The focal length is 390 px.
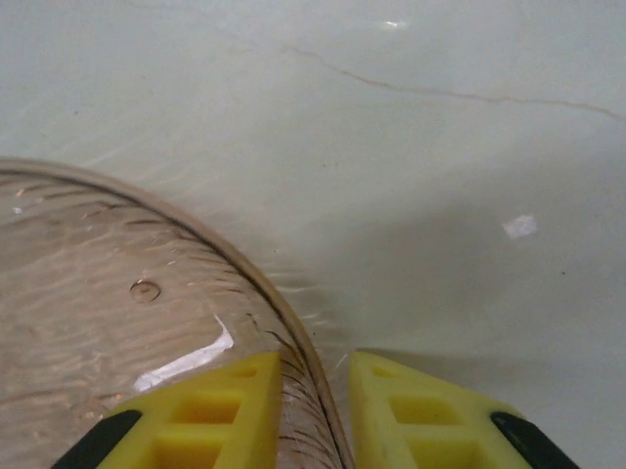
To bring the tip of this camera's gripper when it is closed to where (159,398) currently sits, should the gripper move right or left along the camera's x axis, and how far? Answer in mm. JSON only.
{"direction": "left", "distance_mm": 29}

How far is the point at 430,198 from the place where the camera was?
0.075 meters

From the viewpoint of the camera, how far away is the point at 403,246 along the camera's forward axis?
0.259ft

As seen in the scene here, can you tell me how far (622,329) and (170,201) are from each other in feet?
0.323

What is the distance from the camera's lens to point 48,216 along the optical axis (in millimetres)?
87

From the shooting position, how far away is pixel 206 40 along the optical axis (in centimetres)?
7.0

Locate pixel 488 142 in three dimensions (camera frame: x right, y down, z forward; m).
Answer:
(0.032, -0.017, 0.070)

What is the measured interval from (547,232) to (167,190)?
7.7 cm

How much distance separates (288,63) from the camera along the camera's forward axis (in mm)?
70

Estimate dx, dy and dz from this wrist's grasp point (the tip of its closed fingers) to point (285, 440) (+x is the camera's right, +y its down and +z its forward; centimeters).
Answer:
(-0.8, 2.0, 0.5)

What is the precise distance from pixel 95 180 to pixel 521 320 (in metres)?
0.096

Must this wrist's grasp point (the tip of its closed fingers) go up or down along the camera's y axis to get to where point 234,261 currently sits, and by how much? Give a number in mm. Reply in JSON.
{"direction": "up", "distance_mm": 28}

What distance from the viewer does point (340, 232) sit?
80 mm

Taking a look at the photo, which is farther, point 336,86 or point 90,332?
point 90,332

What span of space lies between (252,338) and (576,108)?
0.261ft

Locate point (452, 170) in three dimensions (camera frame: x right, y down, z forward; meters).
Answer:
(0.027, -0.012, 0.073)

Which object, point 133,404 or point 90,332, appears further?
point 90,332

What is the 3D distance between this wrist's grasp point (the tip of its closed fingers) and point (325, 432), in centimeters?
1.7

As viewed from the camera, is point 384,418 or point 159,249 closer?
point 384,418

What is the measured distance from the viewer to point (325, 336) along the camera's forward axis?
0.089 m

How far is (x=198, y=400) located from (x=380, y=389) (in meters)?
0.035

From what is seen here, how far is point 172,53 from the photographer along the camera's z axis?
7.2 cm

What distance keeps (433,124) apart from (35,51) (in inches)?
3.10

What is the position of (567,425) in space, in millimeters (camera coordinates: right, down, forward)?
(59, 44, 87)

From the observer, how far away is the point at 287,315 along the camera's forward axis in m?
0.088
